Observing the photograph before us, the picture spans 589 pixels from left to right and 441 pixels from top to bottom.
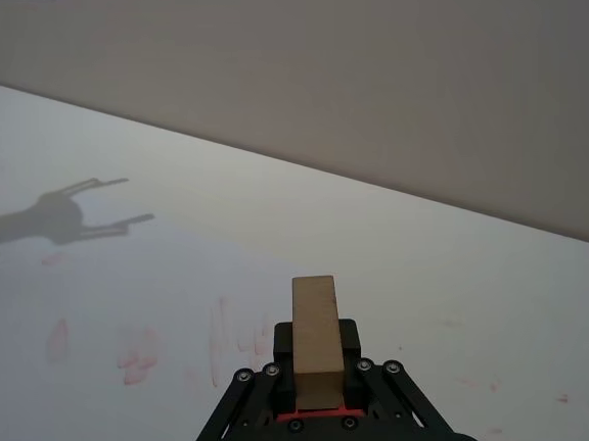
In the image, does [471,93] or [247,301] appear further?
[471,93]

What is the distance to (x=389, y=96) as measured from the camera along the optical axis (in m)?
0.44

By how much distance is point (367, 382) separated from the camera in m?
0.14

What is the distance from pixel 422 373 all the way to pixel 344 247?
5.48 inches

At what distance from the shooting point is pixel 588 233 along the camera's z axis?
1.344ft

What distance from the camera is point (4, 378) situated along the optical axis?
24.8 cm

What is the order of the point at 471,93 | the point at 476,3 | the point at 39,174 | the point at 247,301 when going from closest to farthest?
the point at 247,301, the point at 476,3, the point at 471,93, the point at 39,174

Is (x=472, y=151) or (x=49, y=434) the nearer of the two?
(x=49, y=434)

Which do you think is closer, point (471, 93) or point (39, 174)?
point (471, 93)

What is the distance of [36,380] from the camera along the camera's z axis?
0.25 m

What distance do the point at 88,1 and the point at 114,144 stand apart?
0.662 feet

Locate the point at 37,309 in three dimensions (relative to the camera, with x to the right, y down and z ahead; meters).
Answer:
(-0.187, 0.065, 0.294)

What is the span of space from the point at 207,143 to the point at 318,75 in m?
0.19

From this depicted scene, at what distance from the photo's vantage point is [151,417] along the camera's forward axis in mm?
230

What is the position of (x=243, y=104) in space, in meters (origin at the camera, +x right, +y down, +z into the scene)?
(-0.064, -0.148, 0.519)

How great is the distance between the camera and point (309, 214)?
0.41m

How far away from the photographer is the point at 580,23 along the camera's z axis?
34.1 cm

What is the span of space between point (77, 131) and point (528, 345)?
592mm

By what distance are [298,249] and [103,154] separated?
0.30 metres

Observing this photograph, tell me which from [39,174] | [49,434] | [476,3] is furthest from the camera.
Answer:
[39,174]

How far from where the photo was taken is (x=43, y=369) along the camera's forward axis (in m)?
0.25

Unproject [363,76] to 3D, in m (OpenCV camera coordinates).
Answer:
(0.075, -0.158, 0.438)

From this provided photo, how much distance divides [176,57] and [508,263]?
467 millimetres
